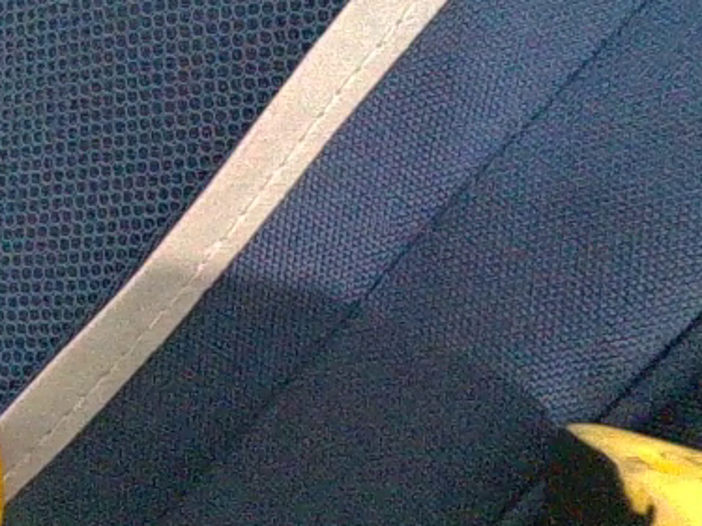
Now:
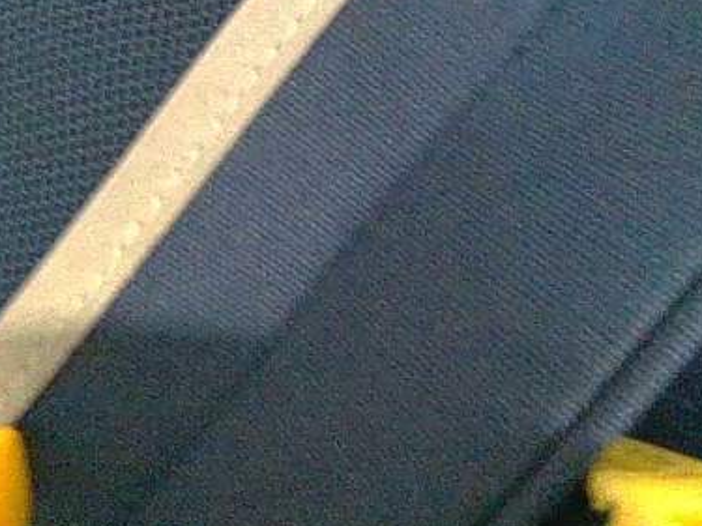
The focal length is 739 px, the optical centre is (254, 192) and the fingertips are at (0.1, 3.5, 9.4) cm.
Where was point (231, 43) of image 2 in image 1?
[314, 66]
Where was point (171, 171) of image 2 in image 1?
[254, 189]
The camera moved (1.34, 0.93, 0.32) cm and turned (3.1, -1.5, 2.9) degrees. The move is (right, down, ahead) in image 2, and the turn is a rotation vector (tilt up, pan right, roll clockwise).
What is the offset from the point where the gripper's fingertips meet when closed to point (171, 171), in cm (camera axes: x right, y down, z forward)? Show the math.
Match in image 1: (254, 189)
Lens distortion: small
Corrected for the turn = (254, 189) rotated by (-3.1, 1.5, -2.9) degrees = (274, 229)
Disparity in x = 274 - 171 = 103 px
Pixels from centre = 274 - 254 = 20 px
Depth = (focal length * move right - pixels from centre * move ahead) / disparity = (739 * 1.34 - 20 * 0.32) / 103 = (990.26 - 6.4) / 103 = 983.86 / 103 = 9.6 cm
Right of the camera = (x - centre x) * depth / focal length = (171 - 254) * 9.6 / 739 = -1.1 cm
Down from the camera = (y - centre y) * depth / focal length = (171 - 192) * 9.6 / 739 = -0.3 cm
Offset = (right, down, depth) - fingertips = (-1.1, -0.3, 9.6) - (0.1, 3.5, 9.4) = (-1.2, -3.8, 0.2) cm
Would the fingertips close on that exact spot? no
